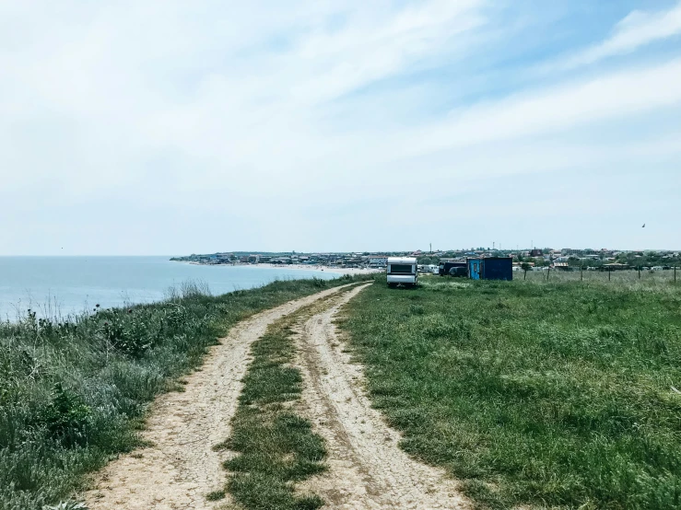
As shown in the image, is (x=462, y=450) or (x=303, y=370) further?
(x=303, y=370)

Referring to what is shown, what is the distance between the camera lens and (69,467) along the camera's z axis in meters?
5.53

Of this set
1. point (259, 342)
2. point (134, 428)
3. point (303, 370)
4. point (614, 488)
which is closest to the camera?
point (614, 488)

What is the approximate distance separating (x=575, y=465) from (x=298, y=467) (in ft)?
11.0

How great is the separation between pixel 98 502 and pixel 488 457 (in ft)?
15.1

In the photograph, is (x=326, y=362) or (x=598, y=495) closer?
(x=598, y=495)

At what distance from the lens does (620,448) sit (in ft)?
19.2

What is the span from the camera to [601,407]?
23.7 feet

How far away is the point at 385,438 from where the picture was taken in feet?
21.6

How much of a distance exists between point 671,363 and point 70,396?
12.2 m

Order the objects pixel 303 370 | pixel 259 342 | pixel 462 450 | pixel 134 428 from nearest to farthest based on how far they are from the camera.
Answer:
pixel 462 450, pixel 134 428, pixel 303 370, pixel 259 342

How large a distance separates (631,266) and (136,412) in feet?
269

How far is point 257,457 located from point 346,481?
4.12 feet

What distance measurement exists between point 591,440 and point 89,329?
1347 centimetres

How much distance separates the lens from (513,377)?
8812 millimetres

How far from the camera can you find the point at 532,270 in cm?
7062

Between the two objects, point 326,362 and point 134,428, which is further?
point 326,362

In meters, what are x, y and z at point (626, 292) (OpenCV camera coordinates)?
(16.83, 2.20, 26.69)

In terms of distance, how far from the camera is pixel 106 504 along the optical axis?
4.87m

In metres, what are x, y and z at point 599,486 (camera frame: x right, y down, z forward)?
(2.81, 2.51, 4.91)

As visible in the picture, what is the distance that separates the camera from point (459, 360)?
1059 centimetres

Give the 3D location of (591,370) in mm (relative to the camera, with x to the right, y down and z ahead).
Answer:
(5269, 2431, 9523)

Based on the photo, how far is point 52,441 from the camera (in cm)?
625
